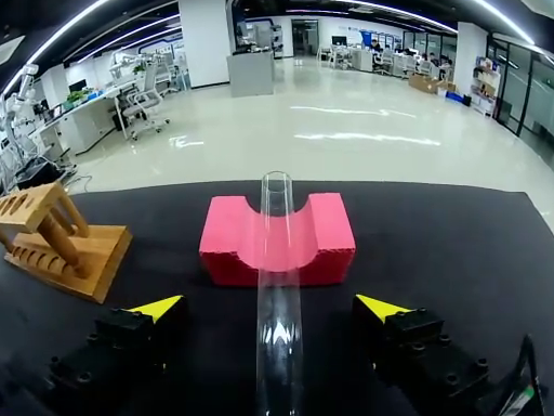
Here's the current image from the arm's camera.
Please tell me the depth of pixel (x=265, y=215) as seen from the camera. Tell me briefly.

137 millimetres.

Estimate how far from the lens pixel (x=248, y=373) is. Tell me briefly.

About 93 millimetres.

Is pixel (x=373, y=289) more in the foreground than pixel (x=222, y=193)?

Yes.

